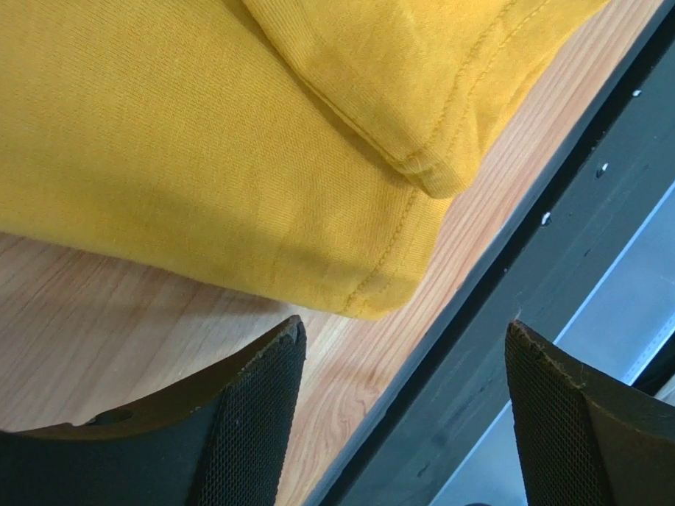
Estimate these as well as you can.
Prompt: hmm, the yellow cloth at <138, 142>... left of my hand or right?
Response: left

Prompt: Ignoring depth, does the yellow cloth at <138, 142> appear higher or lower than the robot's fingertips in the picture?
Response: higher

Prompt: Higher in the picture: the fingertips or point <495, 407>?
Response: the fingertips

